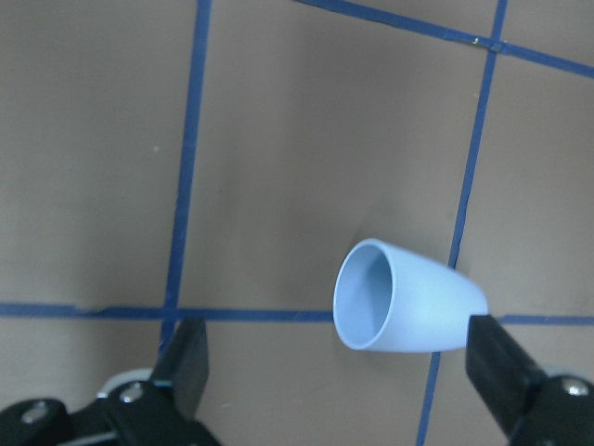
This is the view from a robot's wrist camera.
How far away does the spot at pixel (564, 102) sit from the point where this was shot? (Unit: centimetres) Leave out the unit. 40.6
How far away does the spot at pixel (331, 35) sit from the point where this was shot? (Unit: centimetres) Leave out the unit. 33.2
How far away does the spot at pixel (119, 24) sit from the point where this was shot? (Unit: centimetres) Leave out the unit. 28.9
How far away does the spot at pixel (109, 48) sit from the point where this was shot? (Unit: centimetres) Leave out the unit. 29.0
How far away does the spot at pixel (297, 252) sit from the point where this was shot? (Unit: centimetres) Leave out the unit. 35.0
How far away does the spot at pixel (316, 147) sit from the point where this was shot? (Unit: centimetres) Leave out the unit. 34.1
